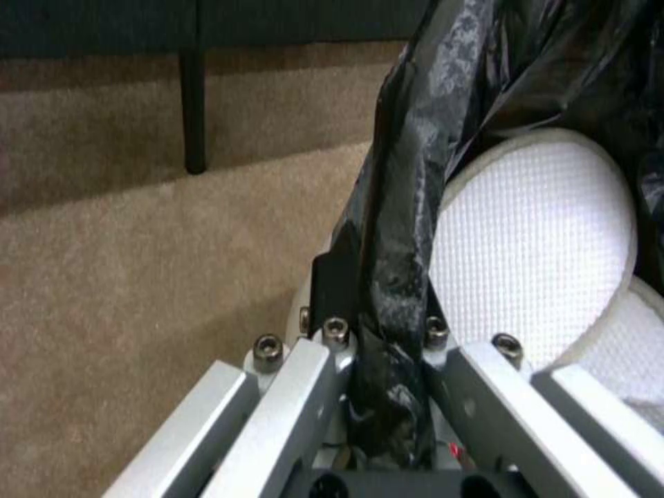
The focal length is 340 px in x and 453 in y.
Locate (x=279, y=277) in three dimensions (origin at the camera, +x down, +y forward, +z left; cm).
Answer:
(3.2, 45.8, 7.1)

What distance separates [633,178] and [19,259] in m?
0.540

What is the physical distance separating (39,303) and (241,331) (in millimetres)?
211

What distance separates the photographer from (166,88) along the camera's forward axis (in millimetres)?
483

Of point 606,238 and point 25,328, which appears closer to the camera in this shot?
point 606,238

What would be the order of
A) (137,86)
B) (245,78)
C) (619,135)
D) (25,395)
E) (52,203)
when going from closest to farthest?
(619,135)
(25,395)
(52,203)
(137,86)
(245,78)

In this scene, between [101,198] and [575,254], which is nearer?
[575,254]

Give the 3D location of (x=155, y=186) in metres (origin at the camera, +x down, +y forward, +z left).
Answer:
(-0.057, 0.437, 0.228)

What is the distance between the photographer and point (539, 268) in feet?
0.653

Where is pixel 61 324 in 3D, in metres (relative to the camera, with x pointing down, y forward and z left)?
(0.064, 0.359, 0.289)

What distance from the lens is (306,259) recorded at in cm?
48.1

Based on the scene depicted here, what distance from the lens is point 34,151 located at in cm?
40.1

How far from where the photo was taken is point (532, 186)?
199mm

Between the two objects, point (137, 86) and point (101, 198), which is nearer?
point (101, 198)

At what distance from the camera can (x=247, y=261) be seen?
0.450 metres

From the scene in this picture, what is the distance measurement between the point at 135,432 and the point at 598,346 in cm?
40.6

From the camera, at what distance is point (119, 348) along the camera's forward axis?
1.216ft

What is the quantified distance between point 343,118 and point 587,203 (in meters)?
0.431

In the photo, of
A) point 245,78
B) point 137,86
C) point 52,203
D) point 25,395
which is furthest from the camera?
point 245,78

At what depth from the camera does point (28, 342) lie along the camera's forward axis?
0.346 meters

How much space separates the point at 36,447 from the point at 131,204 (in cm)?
21.1

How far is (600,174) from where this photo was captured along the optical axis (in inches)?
7.77

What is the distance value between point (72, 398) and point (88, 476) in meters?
0.060
